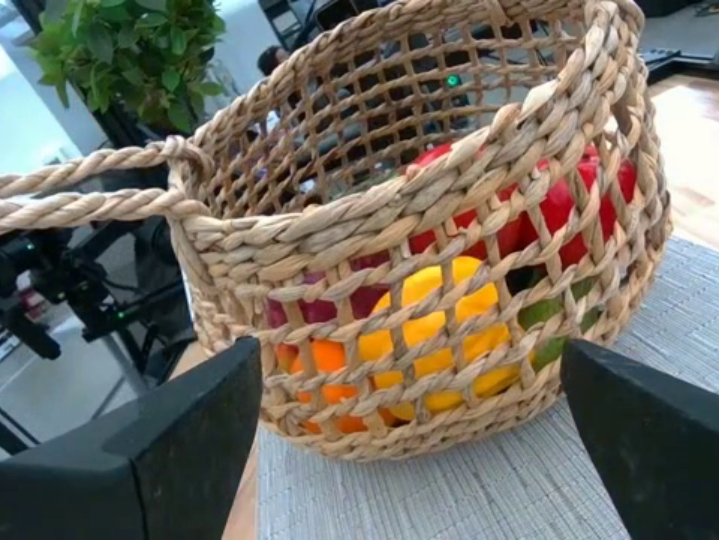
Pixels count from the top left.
Work out how far the surface at <632, 74> is from the surface at <519, 164>. Tell me briefly. About 9.3 centimeters apart.
Is it the surface at <421, 494> or the surface at <388, 359> that's closer to the camera? Answer in a sentence. The surface at <388, 359> is in front.
Can you tell how far the surface at <481, 42> is from the camera? Answer in a sentence. The surface at <481, 42> sits about 35.5 centimeters away.
